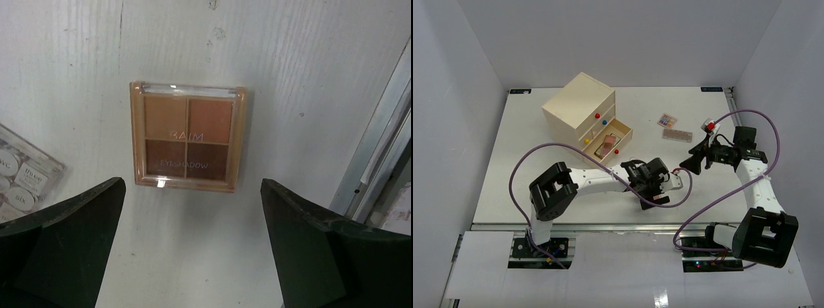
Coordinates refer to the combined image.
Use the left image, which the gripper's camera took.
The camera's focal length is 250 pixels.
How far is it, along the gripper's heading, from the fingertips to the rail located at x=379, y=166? That'd be 0.7 inches.
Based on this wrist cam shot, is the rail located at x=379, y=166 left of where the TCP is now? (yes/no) No
